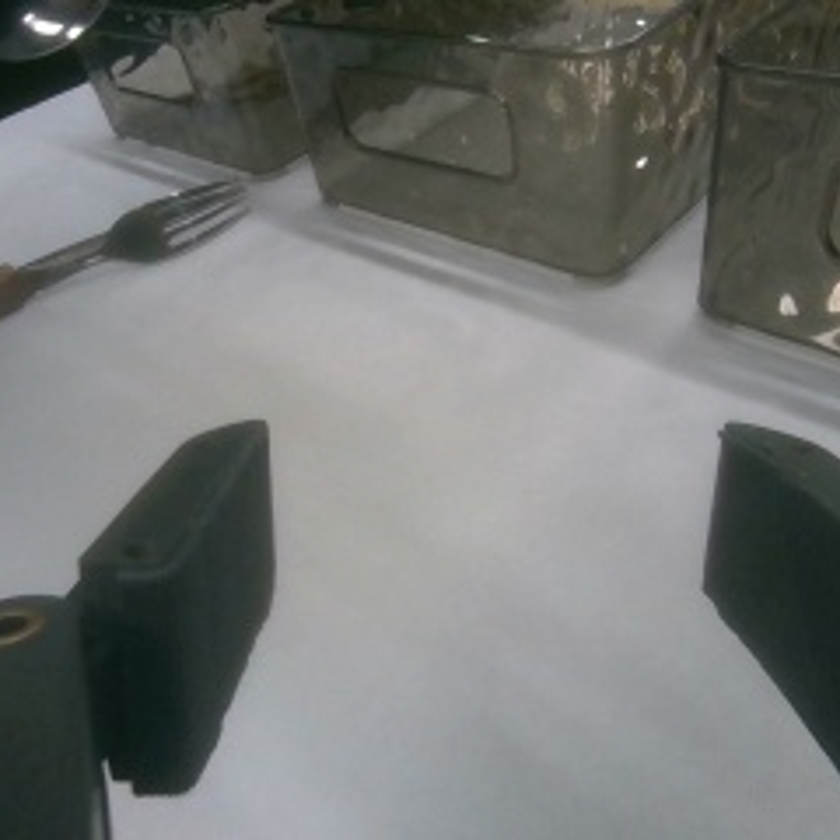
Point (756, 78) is 7.7 centimeters above the tabletop.
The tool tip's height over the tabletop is 7.0 centimeters.
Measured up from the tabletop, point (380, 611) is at 0.0 centimeters.
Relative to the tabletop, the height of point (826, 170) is 5.7 centimeters.
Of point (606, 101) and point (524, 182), point (606, 101) is higher.
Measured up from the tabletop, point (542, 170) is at 3.9 centimeters.
